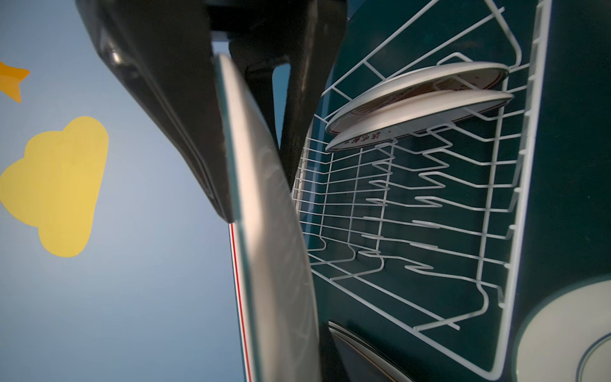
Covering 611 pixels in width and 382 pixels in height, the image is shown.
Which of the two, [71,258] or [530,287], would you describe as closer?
[530,287]

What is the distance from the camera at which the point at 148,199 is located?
0.451 m

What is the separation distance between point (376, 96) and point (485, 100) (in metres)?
0.084

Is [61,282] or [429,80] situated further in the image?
[61,282]

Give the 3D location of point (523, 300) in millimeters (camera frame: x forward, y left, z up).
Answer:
(215, -227, -81)

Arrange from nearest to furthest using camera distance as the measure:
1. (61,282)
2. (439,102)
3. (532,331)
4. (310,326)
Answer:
1. (310,326)
2. (439,102)
3. (532,331)
4. (61,282)

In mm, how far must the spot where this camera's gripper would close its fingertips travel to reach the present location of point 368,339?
345

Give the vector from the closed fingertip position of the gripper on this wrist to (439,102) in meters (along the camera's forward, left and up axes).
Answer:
(0.077, -0.112, 0.133)

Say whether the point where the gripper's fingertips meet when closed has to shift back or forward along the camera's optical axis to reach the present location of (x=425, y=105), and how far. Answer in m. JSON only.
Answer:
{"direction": "forward", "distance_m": 0.080}

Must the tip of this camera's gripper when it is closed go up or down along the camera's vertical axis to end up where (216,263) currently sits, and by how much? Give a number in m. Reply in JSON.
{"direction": "down", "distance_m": 0.063}

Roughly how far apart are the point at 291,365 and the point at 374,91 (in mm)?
217

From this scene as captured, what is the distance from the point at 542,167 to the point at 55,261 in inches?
28.59

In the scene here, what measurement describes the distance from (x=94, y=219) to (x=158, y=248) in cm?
12.2

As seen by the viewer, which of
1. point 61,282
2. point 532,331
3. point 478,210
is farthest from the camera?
point 61,282

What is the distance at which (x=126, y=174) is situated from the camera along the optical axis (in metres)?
0.434

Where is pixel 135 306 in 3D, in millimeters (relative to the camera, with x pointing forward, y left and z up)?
(444, 345, -180)

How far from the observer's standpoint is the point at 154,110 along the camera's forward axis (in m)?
0.064

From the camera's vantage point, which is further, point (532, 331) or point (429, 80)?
point (532, 331)

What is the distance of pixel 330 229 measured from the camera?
52.1 cm

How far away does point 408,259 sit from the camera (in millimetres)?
327

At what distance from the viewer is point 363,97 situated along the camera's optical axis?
21.1 cm

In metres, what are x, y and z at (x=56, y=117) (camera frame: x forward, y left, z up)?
(0.387, 0.441, 0.163)

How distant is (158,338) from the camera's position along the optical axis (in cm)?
46.5

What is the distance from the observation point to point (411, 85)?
0.600ft

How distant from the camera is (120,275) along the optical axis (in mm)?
431

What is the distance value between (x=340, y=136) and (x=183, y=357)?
558 mm

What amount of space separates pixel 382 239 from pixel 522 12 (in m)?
0.312
